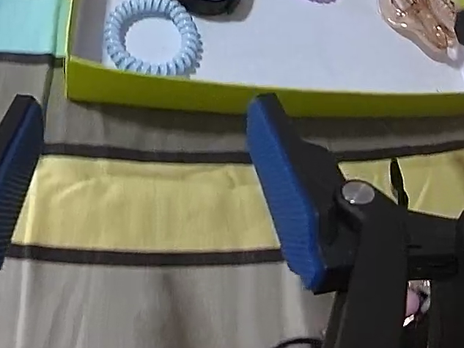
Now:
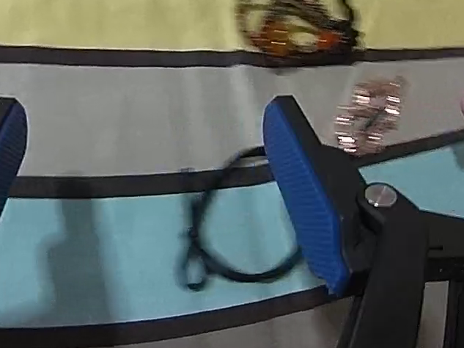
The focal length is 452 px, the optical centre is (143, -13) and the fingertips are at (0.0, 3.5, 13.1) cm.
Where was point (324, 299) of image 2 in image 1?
out of view
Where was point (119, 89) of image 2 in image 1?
[182, 290]
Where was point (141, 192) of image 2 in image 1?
out of view
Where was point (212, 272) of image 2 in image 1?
out of view
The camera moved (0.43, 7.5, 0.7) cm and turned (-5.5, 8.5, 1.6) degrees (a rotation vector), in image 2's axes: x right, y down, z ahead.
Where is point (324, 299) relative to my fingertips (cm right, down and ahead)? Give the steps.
Same point in image 1: out of view, so can't triangulate
Depth by eye ≈ 12.6 cm
Right of the camera ≈ 6.6 cm
Down from the camera ≈ 11.4 cm
From the fingertips = (right, down, depth) − fingertips = (6.6, 11.4, 12.6) − (0.0, 3.5, 13.1) = (6.6, 7.9, -0.5) cm
Between the fingers? no
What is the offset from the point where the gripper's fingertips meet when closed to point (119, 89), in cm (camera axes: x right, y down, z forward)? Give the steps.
Same point in image 1: (182, 290)
Lens distortion: too large to triangulate
Depth by eye ≈ 16.8 cm
Right of the camera = (x − centre x) × depth ÷ focal length = (119 − 143) × 16.8 ÷ 452 = -0.9 cm
Down from the camera = (y − centre y) × depth ÷ focal length = (89 − (-13)) × 16.8 ÷ 452 = 3.8 cm
From the fingertips = (right, down, depth) − fingertips = (-0.9, 3.8, 16.8) − (0.0, 3.5, 13.1) = (-0.9, 0.3, 3.7) cm
Between the fingers? no
